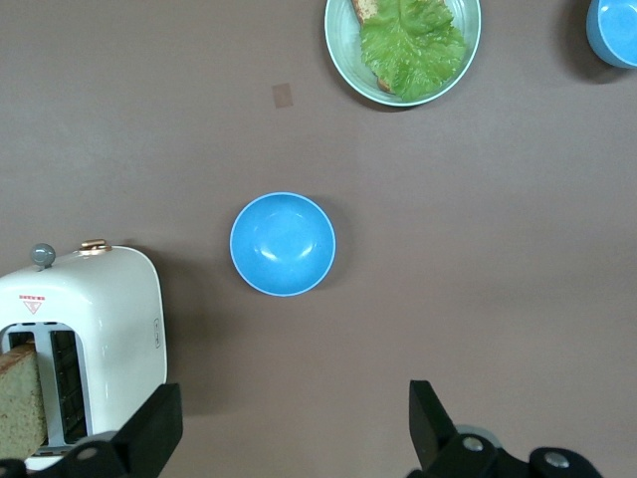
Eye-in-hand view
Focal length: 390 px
Prompt: Please tell me the depth of the toaster at column 121, row 329 as seen from the camera. Use centimeters.
Response: 43.3

Prompt: Please tell me the depth of the point at column 356, row 100 as seen from the camera. Use centimeters.
Response: 51.7

Prompt: Please tell me the depth of the point at column 170, row 82 as seen from the camera. Use centimeters.
Response: 50.7

Prompt: Please tell me the depth of the point at column 478, row 195 as seen from the camera. Use centimeters.
Response: 54.2

Prompt: Please tell me the depth of the point at column 557, row 224 as seen from the camera. Use centimeters.
Response: 55.1

Prompt: Please tell me the depth of the point at column 216, row 134 as seen from the camera. Use centimeters.
Response: 52.0

Prompt: How far off is the point at column 403, row 399 from whoever took this picture, in centimeters?
Response: 58.9

